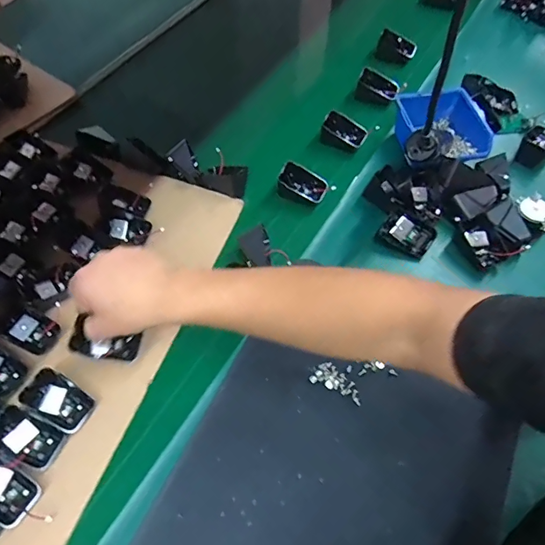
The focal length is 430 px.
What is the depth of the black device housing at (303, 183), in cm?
61.7
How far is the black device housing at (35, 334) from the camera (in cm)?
50.5
